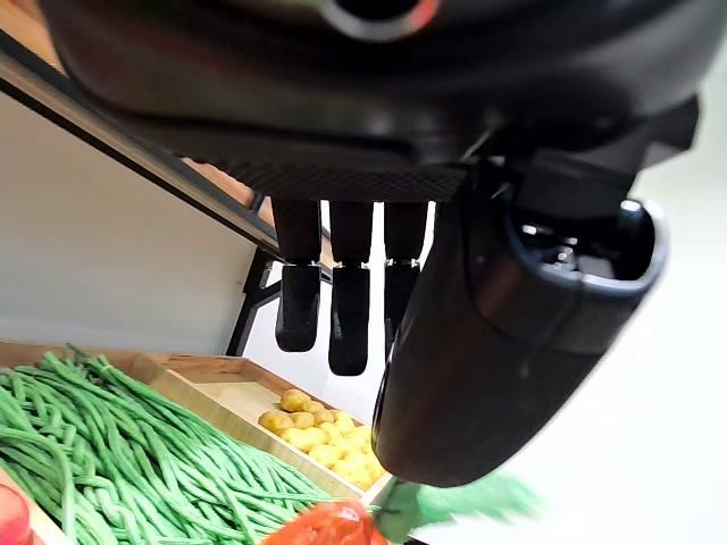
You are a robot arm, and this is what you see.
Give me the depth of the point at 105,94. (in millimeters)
49

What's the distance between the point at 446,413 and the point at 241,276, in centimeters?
117

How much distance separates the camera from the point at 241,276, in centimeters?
114

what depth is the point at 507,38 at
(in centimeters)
4

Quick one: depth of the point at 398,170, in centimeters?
7

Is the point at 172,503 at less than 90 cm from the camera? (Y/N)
Y.

